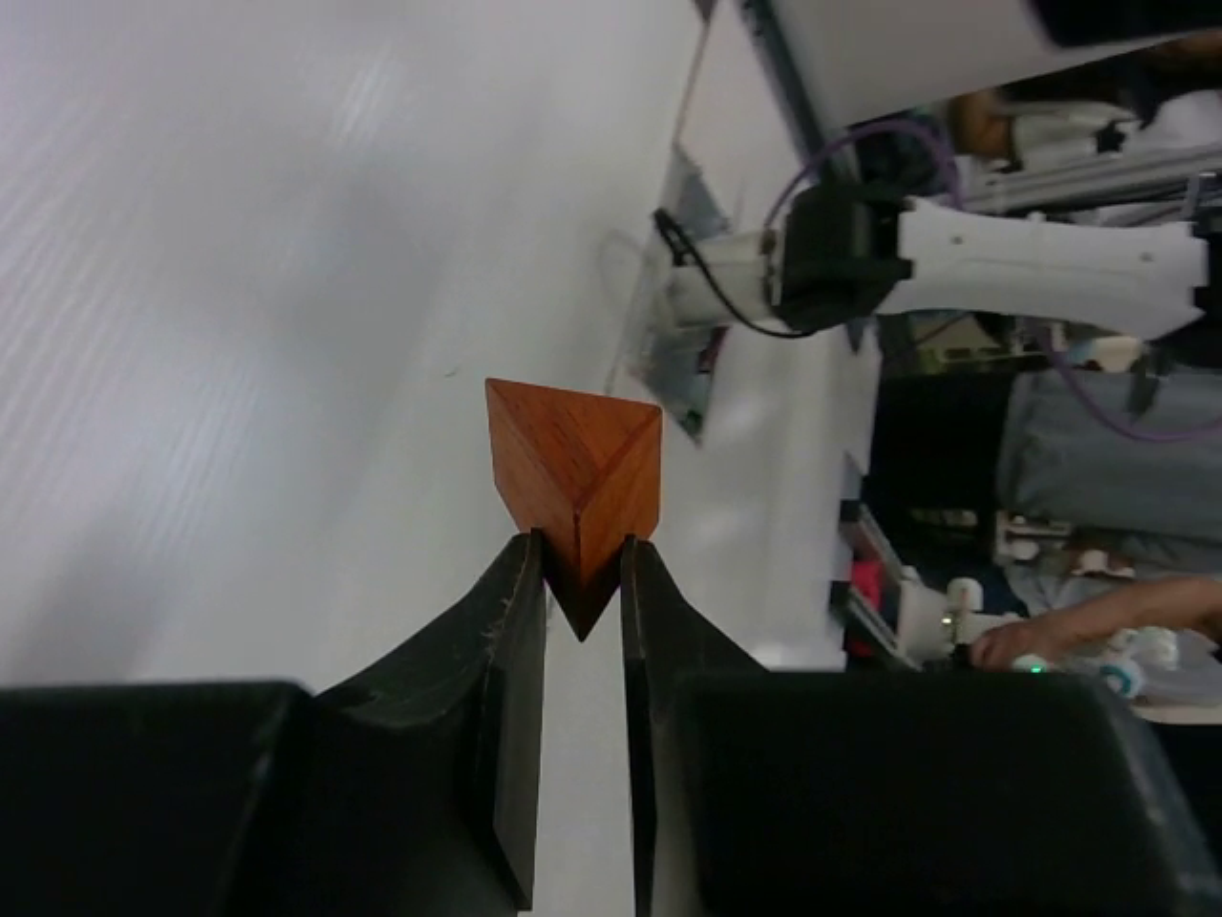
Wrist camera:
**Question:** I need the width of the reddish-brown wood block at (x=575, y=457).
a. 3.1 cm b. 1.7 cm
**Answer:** a.

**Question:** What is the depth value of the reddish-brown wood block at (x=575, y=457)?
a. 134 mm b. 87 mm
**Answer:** a.

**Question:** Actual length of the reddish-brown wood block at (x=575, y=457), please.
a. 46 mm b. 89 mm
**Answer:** a.

